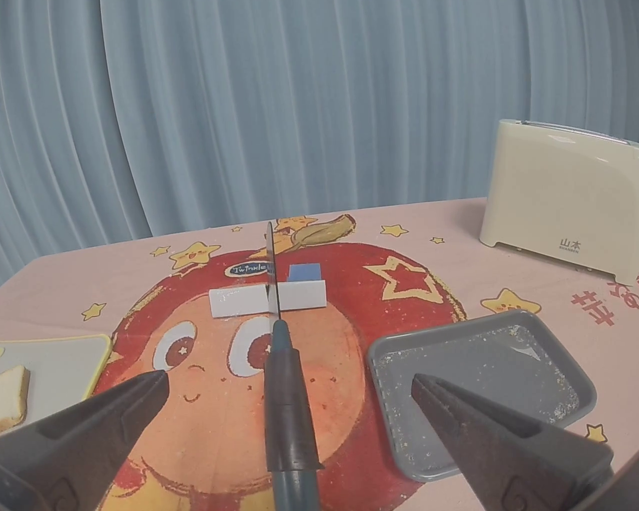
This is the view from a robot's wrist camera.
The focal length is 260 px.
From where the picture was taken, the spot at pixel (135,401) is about 66 mm away.
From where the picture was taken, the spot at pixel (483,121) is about 854 mm away.
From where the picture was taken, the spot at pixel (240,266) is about 328 mm away.
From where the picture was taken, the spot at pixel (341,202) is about 964 mm away.
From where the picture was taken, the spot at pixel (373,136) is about 858 mm away.
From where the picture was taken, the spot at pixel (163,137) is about 785 mm away.
